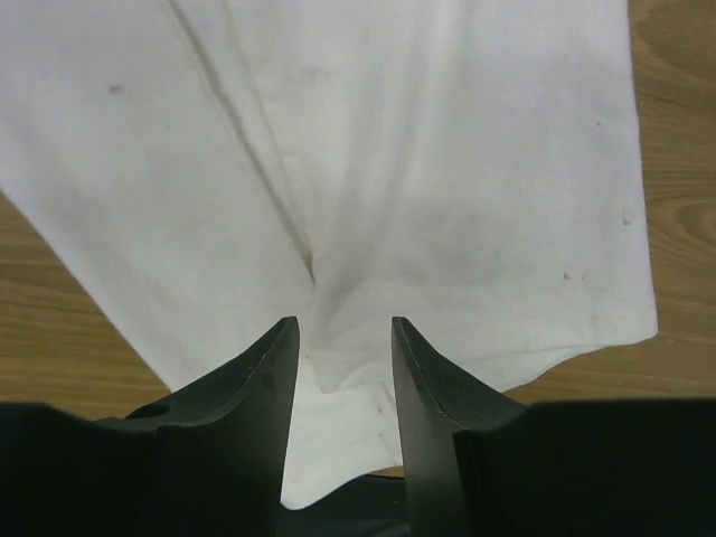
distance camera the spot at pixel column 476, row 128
17.8 centimetres
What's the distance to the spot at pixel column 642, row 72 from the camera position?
17.1 centimetres
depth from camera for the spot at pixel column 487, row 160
18.5 centimetres
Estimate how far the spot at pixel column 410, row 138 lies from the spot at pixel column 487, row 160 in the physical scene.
3.5 centimetres
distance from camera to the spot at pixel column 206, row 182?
18.2 centimetres
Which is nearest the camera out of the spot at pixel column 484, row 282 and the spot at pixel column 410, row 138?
the spot at pixel column 410, row 138
